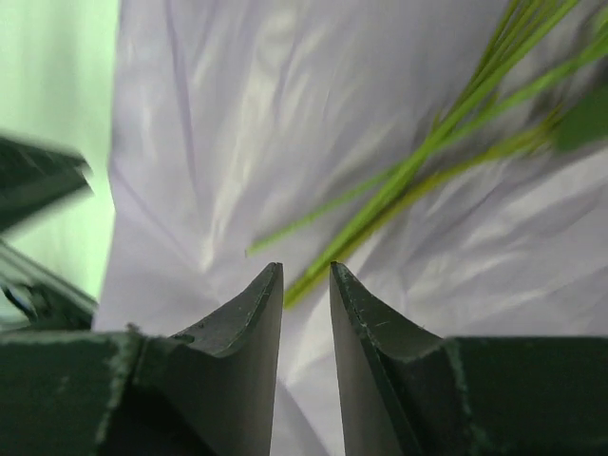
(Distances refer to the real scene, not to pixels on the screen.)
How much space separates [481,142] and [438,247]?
0.06 metres

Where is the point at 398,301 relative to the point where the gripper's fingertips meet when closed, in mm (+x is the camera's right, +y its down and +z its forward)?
(57, 27, 82)

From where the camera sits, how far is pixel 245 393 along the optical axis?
0.07 metres

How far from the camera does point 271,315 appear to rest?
0.337ft

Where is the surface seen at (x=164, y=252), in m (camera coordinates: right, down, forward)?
(-0.130, 0.019, 0.337)

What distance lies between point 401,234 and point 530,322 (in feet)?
0.27

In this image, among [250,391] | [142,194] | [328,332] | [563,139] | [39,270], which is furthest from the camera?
[39,270]

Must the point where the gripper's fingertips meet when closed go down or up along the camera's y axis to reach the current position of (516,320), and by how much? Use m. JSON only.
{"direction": "down", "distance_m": 0.031}

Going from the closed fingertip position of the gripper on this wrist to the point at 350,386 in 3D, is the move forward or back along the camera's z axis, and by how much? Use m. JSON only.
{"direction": "back", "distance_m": 0.069}

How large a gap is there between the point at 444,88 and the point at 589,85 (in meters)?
0.07

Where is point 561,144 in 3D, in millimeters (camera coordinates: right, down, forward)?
(122, -41, 176)

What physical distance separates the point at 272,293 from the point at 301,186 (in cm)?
15.6

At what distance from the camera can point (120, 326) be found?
38.5cm

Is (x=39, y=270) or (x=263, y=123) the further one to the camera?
(x=39, y=270)

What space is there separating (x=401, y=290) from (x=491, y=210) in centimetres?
7.0

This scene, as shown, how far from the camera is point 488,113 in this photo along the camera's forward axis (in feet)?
0.63

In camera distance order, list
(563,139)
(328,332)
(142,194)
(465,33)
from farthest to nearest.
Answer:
(142,194)
(328,332)
(465,33)
(563,139)

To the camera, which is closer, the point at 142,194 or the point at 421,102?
the point at 421,102

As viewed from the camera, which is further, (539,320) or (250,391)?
(539,320)

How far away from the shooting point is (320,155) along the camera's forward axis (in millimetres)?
248

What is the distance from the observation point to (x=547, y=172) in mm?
184

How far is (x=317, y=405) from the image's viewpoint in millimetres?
269

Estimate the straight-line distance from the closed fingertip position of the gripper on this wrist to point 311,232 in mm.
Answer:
110

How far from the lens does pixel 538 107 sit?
181 mm

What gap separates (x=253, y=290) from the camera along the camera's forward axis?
0.366 feet

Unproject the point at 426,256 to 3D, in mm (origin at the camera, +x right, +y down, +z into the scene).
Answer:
(69, 15, 219)

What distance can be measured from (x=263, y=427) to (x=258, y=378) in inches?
0.69
